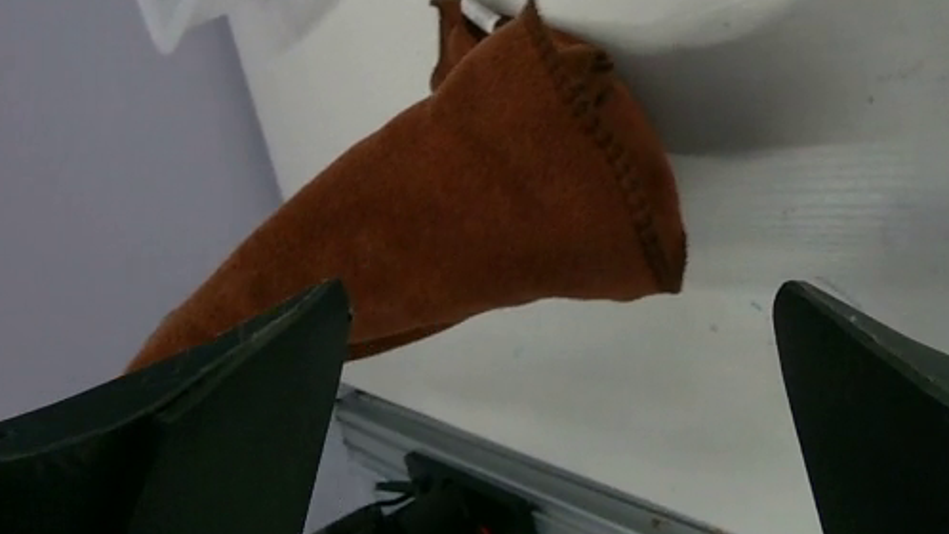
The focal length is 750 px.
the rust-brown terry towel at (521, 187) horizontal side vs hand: left
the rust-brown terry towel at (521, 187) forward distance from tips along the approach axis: 42 mm
